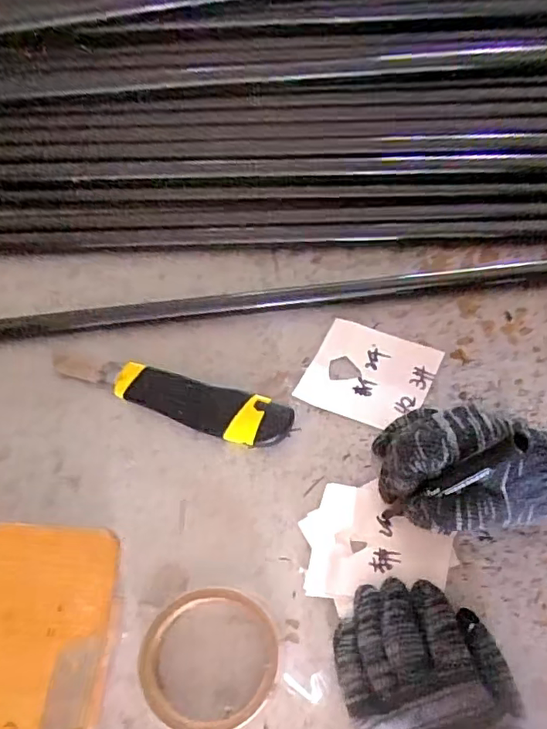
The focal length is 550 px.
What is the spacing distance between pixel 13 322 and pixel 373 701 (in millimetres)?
401

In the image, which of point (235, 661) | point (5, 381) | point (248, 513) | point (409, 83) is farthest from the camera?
point (409, 83)

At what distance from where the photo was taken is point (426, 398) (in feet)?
1.359

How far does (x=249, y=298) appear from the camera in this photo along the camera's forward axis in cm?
46.8

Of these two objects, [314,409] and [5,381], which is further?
[5,381]

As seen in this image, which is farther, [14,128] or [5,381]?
[14,128]

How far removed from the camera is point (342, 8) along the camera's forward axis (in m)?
0.560

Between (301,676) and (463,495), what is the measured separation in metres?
0.163

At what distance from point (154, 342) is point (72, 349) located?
0.068m

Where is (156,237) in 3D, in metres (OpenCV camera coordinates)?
(-0.090, -0.096, 0.519)

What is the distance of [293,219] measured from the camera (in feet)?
1.638

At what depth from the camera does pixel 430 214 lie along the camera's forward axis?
478 millimetres

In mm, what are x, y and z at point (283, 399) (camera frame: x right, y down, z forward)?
(13, 34, 435)

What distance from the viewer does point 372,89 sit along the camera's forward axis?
1.716 ft

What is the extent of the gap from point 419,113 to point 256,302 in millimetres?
221

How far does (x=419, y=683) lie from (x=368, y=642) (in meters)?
0.045

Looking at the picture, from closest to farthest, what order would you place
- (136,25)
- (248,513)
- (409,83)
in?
1. (248,513)
2. (409,83)
3. (136,25)

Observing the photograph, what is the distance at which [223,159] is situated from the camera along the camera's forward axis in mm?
524

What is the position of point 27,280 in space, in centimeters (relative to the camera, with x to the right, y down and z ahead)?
(-19.4, -5.7, 51.7)

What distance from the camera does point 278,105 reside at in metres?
0.537

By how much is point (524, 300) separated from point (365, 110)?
217 millimetres

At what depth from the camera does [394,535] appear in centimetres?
36.7

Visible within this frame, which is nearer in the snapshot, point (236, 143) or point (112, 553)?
point (112, 553)
